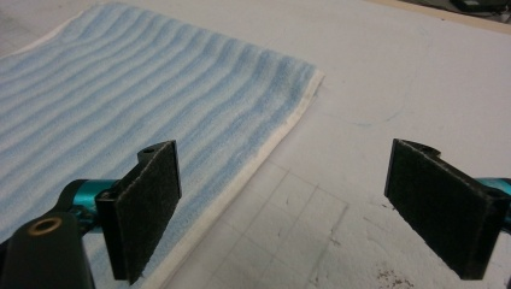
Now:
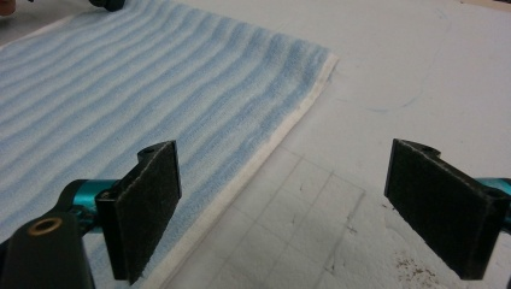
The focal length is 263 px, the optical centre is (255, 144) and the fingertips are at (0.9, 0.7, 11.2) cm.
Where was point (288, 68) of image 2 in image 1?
[276, 84]
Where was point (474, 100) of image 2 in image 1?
[453, 114]
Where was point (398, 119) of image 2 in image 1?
[381, 133]
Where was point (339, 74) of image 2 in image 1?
[325, 89]
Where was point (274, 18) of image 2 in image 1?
[262, 34]
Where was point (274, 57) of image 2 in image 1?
[262, 73]
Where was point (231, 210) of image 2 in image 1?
[220, 224]
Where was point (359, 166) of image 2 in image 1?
[343, 180]
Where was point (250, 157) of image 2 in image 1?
[237, 171]
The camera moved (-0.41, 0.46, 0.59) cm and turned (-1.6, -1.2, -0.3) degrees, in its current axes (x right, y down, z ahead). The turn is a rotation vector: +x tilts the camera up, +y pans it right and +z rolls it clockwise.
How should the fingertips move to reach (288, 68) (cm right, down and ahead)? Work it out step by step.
In image 1: (276, 84)
Lens distortion: small
With the camera's turn undone = (276, 84) rotated by (1.6, 1.2, 0.3) degrees = (282, 76)
Parallax in y = 76 - 68 = 8 px, too small to triangulate
Estimated depth ~ 21.2 cm
Right of the camera = (x - centre x) * depth / focal length = (288 - 255) * 21.2 / 263 = 2.7 cm
Down from the camera = (y - centre y) * depth / focal length = (68 - 144) * 21.2 / 263 = -6.1 cm
Offset = (right, down, depth) - fingertips = (2.7, -6.1, 21.2) - (0.9, 0.7, 11.2) = (1.8, -6.8, 10.0) cm
Would the fingertips close on that exact spot? no
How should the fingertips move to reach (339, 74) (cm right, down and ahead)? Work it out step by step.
In image 1: (325, 89)
Lens distortion: small
With the camera's turn undone = (325, 89) rotated by (1.6, 1.2, 0.3) degrees = (332, 81)
Parallax in x = 332 - 339 = -7 px, too small to triangulate
Estimated depth ~ 20.6 cm
Right of the camera = (x - centre x) * depth / focal length = (339 - 255) * 20.6 / 263 = 6.6 cm
Down from the camera = (y - centre y) * depth / focal length = (74 - 144) * 20.6 / 263 = -5.5 cm
Offset = (right, down, depth) - fingertips = (6.6, -5.5, 20.6) - (0.9, 0.7, 11.2) = (5.7, -6.2, 9.4) cm
Would the fingertips close on that exact spot? no
